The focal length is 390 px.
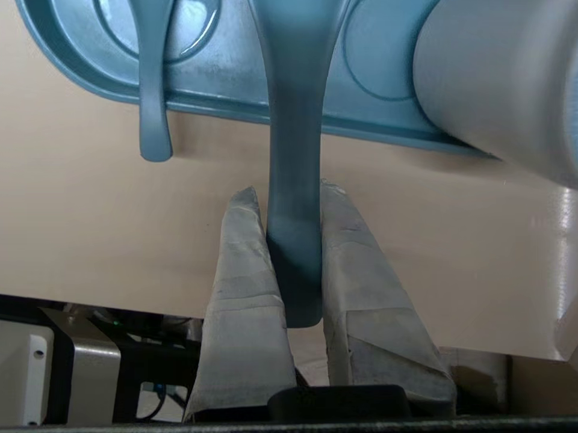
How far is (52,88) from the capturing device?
254mm

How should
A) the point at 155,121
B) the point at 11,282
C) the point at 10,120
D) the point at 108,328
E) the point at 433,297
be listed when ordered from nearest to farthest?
the point at 155,121, the point at 10,120, the point at 11,282, the point at 433,297, the point at 108,328

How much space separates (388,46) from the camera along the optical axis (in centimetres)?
24.6

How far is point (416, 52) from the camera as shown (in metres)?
0.242

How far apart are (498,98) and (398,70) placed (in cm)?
10.4

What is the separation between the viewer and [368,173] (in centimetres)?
30.9

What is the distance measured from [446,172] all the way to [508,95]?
0.170 meters

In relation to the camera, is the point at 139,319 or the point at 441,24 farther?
the point at 139,319

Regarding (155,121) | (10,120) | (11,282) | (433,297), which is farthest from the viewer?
(433,297)

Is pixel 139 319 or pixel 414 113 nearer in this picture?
pixel 414 113

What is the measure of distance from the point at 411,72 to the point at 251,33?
0.341 feet

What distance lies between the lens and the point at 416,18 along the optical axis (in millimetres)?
241

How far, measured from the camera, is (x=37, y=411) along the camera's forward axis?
1.326 ft

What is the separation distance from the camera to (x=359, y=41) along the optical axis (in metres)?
0.243

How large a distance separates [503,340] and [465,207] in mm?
148

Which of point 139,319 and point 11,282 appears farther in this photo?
point 139,319

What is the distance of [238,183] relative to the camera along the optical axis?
0.297 m

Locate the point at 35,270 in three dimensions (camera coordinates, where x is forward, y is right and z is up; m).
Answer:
(0.303, -0.209, -0.045)

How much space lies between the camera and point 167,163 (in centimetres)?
28.4

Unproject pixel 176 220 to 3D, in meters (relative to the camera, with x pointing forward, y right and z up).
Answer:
(0.303, -0.089, -0.003)

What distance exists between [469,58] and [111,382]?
0.439 meters

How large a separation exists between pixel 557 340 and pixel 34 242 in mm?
485

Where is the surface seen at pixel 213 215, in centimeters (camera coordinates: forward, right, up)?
(30.5, -6.0, 0.1)
